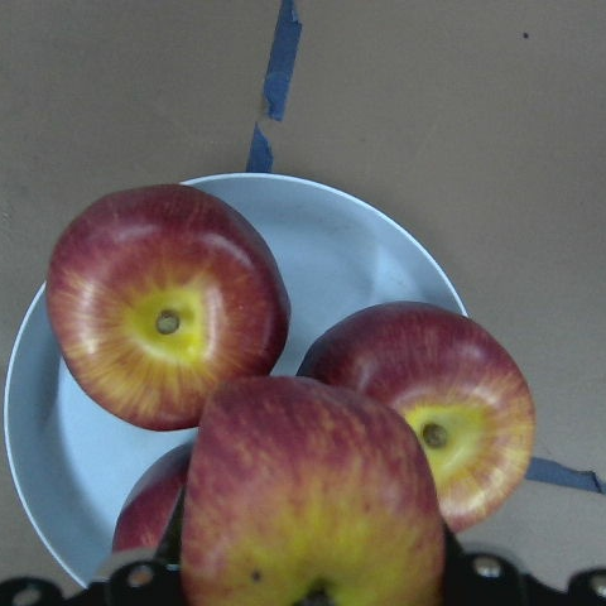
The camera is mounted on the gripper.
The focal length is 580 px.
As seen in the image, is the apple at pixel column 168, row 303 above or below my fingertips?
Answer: above
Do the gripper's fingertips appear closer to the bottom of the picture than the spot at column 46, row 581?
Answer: no
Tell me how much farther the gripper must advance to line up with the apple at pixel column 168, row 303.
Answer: 1.2 centimetres
